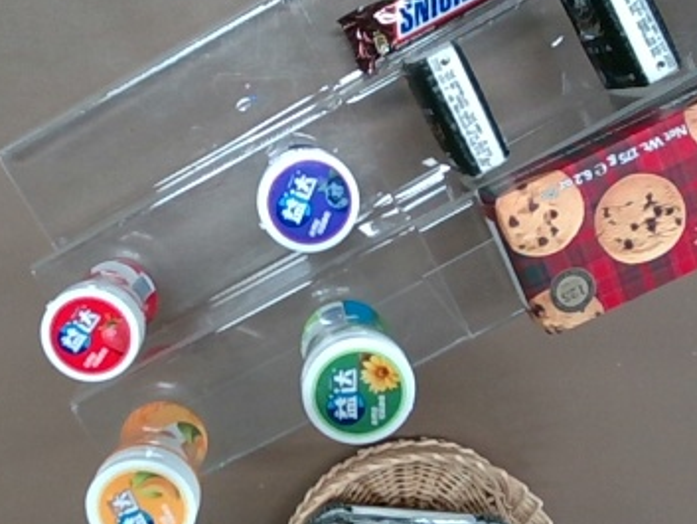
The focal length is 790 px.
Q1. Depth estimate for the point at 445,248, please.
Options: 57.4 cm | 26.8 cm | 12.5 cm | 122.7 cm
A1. 57.4 cm

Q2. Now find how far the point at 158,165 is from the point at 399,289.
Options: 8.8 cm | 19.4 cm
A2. 19.4 cm

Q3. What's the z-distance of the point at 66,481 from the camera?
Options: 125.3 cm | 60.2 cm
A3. 60.2 cm

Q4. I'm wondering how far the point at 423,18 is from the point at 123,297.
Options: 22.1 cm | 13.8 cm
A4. 22.1 cm

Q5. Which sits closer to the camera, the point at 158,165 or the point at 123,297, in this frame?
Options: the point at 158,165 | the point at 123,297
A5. the point at 123,297

